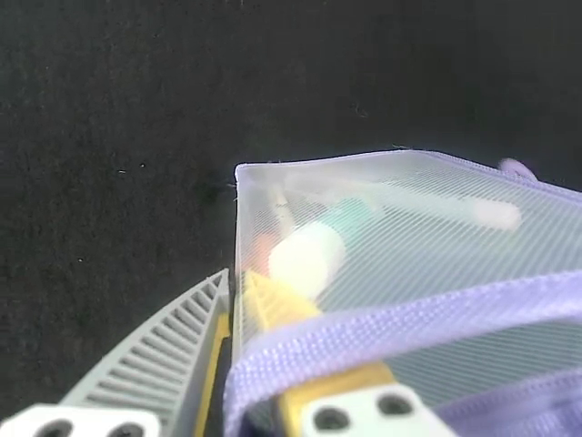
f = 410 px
What's the distance to the point at <251, 153> from the camera position?
Answer:
25.4 centimeters
Figure out whether the point at <294, 352> or the point at <485, 155> is nearer the camera.
Answer:
the point at <294, 352>
i need the depth for the point at <185, 235>
Answer:
25.1 centimeters
What is the true 3D distance from the point at <242, 28> to the point at <485, 155>?
Answer:
17.3 centimeters
How far back from the lens is the point at <396, 116>?
Answer:
26.1 centimeters
